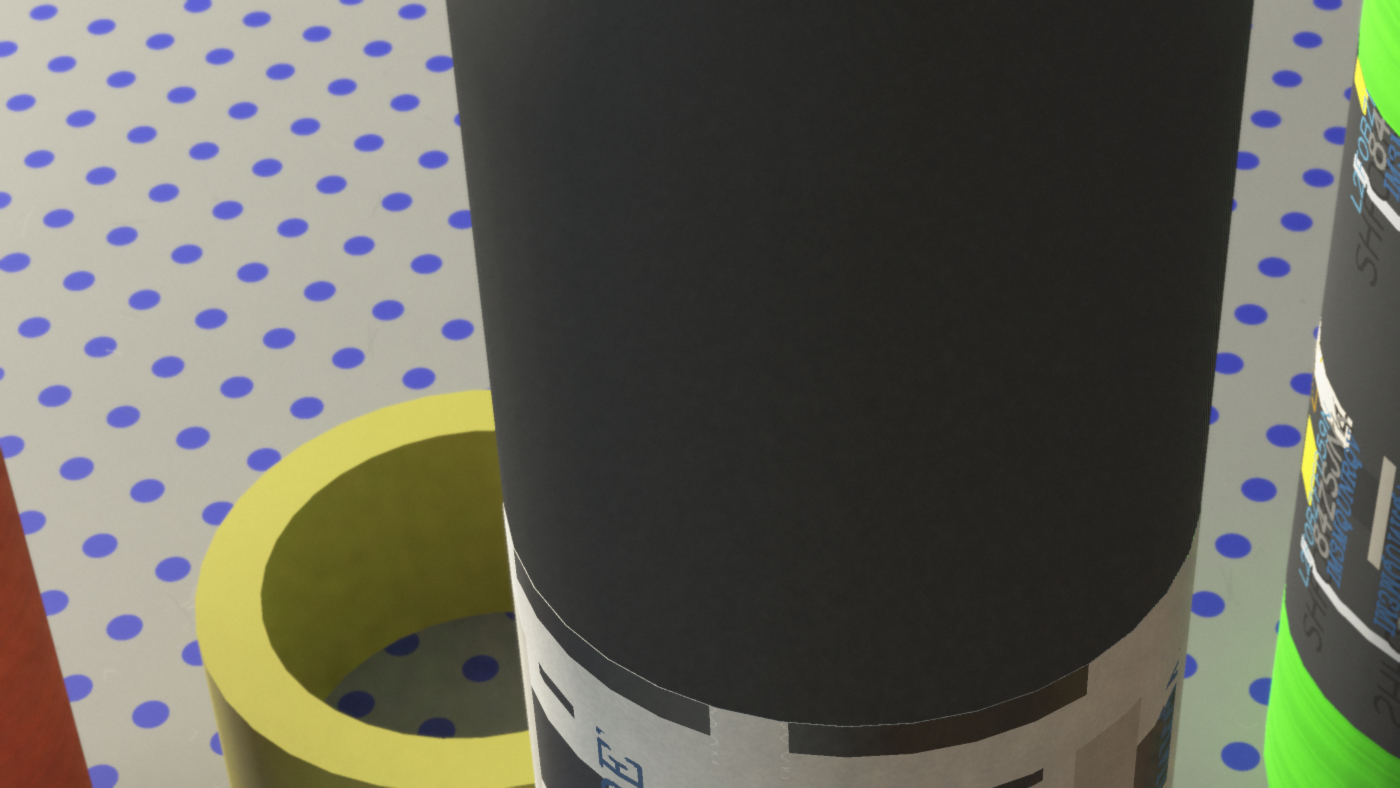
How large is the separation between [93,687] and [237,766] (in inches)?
2.63

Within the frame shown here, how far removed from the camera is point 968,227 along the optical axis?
28.6 cm

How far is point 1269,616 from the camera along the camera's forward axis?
21.90 inches

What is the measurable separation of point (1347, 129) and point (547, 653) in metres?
0.160

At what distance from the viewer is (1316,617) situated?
0.482 meters

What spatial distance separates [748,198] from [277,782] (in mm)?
231

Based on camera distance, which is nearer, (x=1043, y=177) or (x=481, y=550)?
(x=1043, y=177)

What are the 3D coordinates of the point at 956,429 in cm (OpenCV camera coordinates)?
(2.7, 0.4, 30.4)

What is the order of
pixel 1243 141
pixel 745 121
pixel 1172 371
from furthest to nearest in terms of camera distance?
pixel 1243 141, pixel 1172 371, pixel 745 121

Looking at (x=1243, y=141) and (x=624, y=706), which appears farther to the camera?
(x=1243, y=141)

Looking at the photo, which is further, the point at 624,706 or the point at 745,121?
the point at 624,706

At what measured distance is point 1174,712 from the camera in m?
0.372

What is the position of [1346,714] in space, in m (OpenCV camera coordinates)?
(0.108, 0.054, 0.482)

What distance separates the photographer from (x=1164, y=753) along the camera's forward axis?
0.373m

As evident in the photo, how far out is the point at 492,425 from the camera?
0.534 metres

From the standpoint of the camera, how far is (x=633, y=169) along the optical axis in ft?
0.943

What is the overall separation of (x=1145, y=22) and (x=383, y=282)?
374 mm

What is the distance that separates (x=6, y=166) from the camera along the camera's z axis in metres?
0.682

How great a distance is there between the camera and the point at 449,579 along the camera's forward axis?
1.827 feet

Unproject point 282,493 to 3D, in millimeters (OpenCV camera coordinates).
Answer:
(-76, 18, 523)

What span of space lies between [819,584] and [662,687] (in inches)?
1.18

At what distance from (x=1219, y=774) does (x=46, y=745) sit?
0.209 meters

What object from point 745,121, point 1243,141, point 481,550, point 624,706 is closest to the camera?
point 745,121
